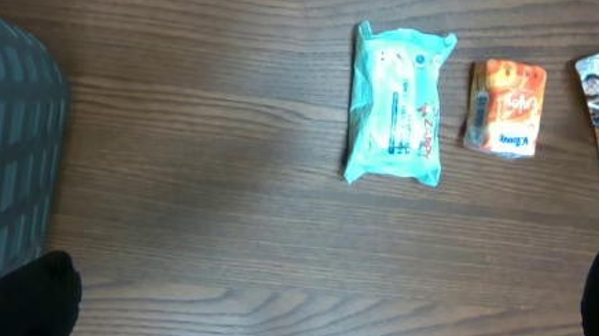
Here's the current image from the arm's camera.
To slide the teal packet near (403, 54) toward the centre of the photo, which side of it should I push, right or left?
right
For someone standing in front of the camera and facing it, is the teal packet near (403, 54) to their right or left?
left
